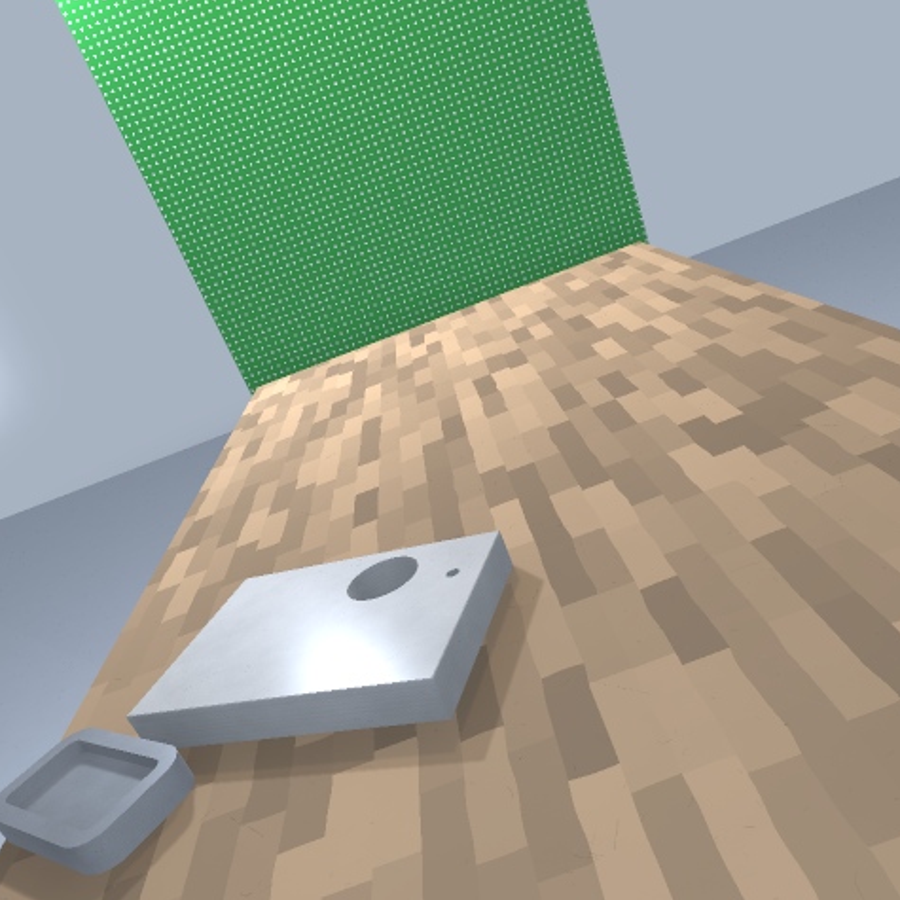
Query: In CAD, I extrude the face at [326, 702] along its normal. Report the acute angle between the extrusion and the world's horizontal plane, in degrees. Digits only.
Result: 2
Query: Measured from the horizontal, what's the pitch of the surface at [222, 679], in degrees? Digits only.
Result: 0
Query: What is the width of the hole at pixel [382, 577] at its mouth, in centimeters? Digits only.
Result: 4
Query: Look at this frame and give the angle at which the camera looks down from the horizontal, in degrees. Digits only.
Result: 19
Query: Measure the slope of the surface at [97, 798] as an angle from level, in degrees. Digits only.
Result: 0
